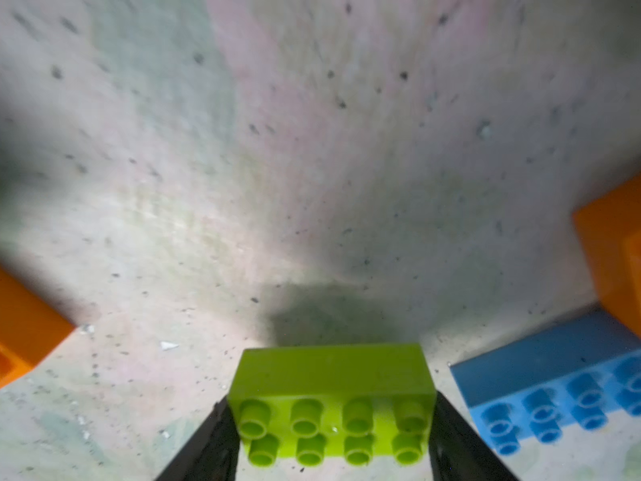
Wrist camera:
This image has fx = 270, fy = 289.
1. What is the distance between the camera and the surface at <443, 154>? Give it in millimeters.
80 mm or so.
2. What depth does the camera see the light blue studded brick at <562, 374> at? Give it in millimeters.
Approximately 96 mm.
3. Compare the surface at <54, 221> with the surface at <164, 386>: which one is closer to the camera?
the surface at <54, 221>
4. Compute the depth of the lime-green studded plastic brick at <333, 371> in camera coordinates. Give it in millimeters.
The depth is 82 mm.
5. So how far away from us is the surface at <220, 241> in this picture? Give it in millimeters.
Depth: 93 mm.
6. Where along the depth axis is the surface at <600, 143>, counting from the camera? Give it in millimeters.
79 mm, roughly.
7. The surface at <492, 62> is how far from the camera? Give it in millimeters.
The depth is 71 mm.
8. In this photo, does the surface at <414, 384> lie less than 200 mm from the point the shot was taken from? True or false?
true
